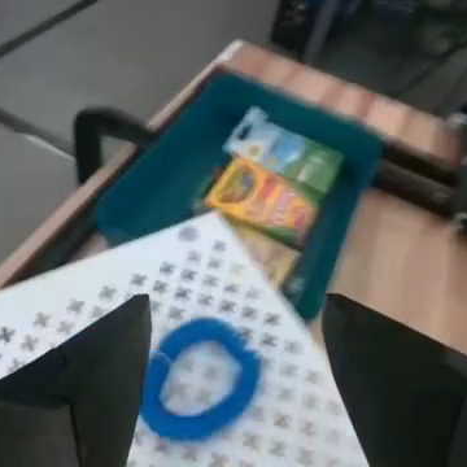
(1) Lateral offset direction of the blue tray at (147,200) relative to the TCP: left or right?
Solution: left
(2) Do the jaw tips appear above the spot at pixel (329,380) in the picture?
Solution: yes
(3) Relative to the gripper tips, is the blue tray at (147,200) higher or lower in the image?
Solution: higher
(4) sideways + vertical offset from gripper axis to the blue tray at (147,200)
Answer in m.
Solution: left: 0.063 and down: 0.044
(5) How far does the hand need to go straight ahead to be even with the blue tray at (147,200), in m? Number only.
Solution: 0.275
